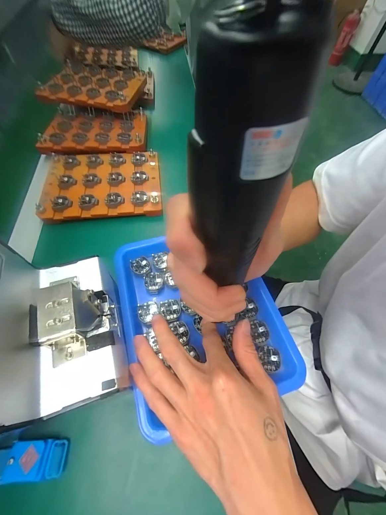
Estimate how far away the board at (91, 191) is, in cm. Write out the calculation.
Opposite edges: (41, 191), (160, 184)
True size ≈ 20.3 cm
Apparent size = √((160 - 41)² + (191 - 184)²) = 119 px
Focal length ≈ 210 px
Depth = focal length × true size / apparent size = 210 × 20.3 / 119 = 35.8 cm
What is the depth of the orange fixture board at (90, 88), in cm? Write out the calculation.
Opposite edges: (38, 86), (136, 101)
True size ≈ 21.3 cm
Apparent size = √((136 - 38)² + (101 - 86)²) = 99 px
Depth = focal length × true size / apparent size = 210 × 21.3 / 99 = 45.2 cm
